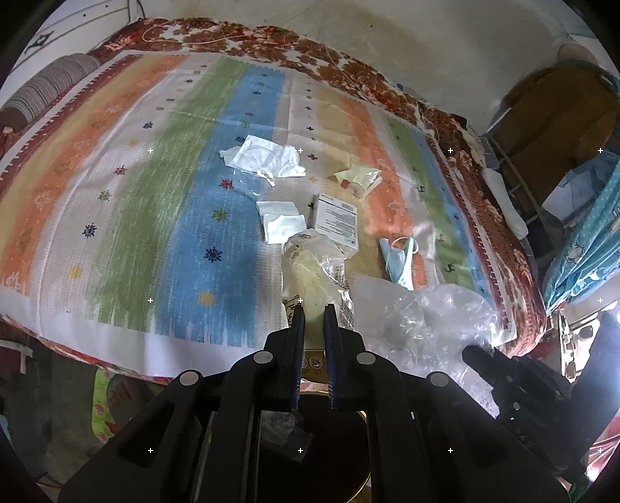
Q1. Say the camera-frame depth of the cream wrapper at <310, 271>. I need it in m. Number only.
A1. 0.124

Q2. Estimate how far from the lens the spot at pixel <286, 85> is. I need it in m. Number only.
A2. 0.567

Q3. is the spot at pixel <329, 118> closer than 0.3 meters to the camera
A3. No

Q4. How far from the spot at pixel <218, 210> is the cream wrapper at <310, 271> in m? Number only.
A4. 0.237

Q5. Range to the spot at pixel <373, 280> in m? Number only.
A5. 0.176

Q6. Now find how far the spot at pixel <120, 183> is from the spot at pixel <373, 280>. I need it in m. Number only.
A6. 0.364

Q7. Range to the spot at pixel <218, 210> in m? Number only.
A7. 0.309

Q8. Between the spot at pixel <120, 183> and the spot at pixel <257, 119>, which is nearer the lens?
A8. spot at pixel <120, 183>

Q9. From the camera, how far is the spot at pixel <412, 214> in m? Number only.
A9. 0.501

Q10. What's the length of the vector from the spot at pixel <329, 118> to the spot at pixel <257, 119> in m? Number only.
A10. 0.211

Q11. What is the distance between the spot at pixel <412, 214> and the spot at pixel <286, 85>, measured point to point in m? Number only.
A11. 0.514

